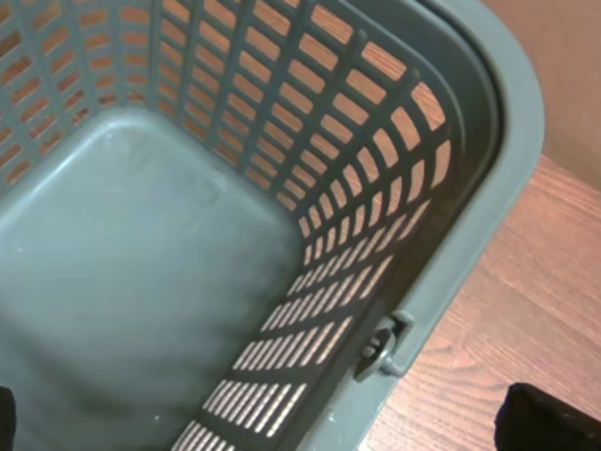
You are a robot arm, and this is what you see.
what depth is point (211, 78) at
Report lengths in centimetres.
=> about 39.5 cm
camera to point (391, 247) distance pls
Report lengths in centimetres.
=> about 26.1 cm
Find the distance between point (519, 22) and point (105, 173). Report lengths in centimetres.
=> about 42.6 cm
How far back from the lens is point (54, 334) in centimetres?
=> about 39.1 cm
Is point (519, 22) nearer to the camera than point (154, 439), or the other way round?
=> point (154, 439)
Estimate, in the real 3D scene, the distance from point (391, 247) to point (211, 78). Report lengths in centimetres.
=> about 21.7 cm
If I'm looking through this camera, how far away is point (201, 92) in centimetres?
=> about 41.5 cm
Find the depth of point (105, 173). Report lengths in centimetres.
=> about 44.1 cm
